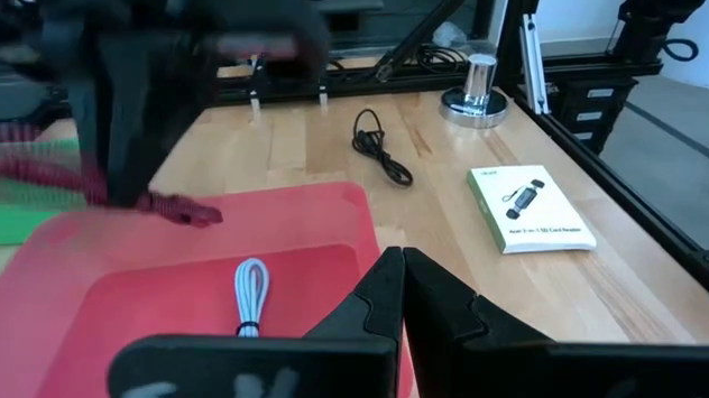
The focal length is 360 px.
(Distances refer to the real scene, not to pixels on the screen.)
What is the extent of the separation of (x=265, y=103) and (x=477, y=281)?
428 mm

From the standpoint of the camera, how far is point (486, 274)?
0.31m

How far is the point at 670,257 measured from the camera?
32.4 centimetres

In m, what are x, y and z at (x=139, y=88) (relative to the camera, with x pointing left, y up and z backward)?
(0.098, 0.050, -0.165)

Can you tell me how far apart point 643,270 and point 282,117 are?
47.1 centimetres

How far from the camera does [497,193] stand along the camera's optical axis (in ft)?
1.22

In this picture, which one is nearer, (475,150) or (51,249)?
(51,249)

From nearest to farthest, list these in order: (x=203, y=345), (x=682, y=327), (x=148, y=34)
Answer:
(x=203, y=345) < (x=148, y=34) < (x=682, y=327)

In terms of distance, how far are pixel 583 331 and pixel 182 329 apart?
0.31m

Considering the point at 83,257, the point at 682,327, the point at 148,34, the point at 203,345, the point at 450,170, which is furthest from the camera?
the point at 450,170

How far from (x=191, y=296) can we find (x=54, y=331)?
95 millimetres

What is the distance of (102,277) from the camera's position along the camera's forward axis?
31.9 cm

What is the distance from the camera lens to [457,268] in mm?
319

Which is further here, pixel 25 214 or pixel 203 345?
pixel 25 214

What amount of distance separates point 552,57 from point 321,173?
48.3 cm

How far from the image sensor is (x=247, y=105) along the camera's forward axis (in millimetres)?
578

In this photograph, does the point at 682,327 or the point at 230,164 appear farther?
the point at 230,164

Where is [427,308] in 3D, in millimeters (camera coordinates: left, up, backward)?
(-15, -22, -74)

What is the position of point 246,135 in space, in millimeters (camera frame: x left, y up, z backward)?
(151, 89, -510)

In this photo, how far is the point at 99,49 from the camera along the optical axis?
0.537ft

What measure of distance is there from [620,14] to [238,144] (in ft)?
2.23

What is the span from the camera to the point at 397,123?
0.52 meters

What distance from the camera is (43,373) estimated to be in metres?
0.25
